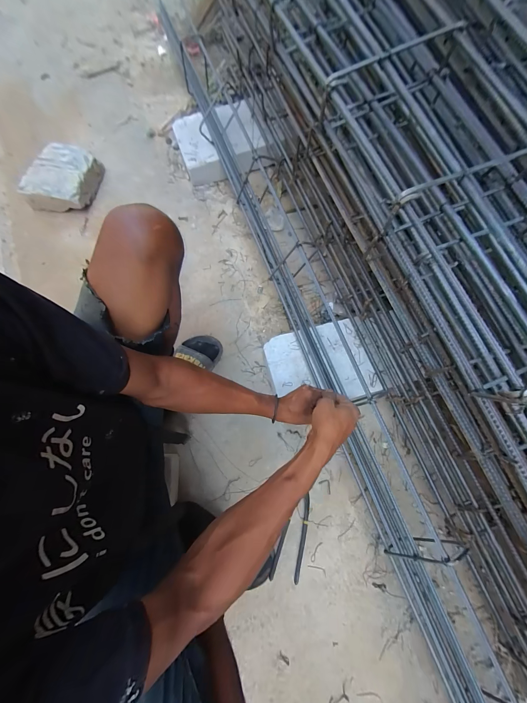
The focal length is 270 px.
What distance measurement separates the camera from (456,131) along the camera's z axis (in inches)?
19.89

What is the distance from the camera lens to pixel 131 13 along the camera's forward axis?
1075 mm

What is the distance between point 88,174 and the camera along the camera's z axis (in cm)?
78.8

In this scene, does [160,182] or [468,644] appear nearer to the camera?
[468,644]

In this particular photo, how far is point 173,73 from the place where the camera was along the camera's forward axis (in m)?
1.020

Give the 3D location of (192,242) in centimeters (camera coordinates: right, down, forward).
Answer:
(-22.2, -34.3, 83.5)

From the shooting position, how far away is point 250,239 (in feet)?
2.753

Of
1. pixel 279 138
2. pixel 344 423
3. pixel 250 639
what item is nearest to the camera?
pixel 344 423

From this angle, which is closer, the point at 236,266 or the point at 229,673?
the point at 229,673

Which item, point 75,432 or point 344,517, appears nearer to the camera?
point 75,432

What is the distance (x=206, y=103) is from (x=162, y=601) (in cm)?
115.8

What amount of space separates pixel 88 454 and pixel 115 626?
0.535 ft

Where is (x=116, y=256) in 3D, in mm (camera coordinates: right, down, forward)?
(-191, -123, 345)

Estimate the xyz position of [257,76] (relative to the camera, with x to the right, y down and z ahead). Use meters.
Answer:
(-0.018, -0.756, 0.731)

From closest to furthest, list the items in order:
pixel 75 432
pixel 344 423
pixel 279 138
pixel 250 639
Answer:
pixel 75 432 < pixel 344 423 < pixel 250 639 < pixel 279 138

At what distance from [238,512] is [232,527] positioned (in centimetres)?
2.0

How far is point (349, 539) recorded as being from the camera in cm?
62.5

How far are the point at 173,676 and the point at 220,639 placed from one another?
0.072 m

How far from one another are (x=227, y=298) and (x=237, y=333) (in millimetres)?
115

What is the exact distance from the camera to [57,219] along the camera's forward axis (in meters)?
0.809

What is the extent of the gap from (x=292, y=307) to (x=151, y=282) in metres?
0.395

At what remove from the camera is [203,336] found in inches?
28.74

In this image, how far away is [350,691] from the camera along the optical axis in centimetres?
54.9
